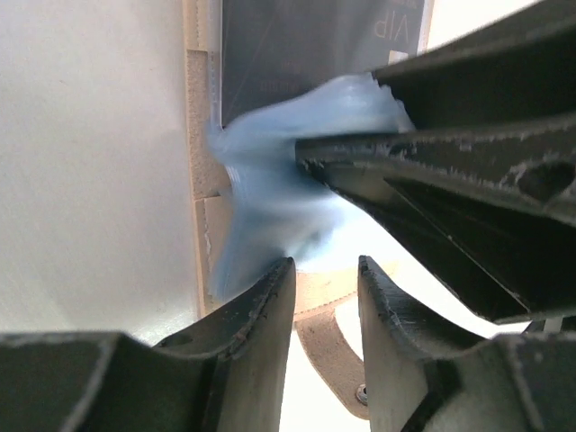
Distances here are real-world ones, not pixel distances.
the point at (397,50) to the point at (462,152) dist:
3.6 inches.
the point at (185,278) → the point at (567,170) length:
4.3 inches.
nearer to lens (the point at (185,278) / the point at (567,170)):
The point at (567,170).
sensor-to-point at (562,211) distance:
2.3 inches.
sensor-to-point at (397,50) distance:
6.1 inches.
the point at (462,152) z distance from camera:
3.1 inches.
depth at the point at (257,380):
3.1 inches.
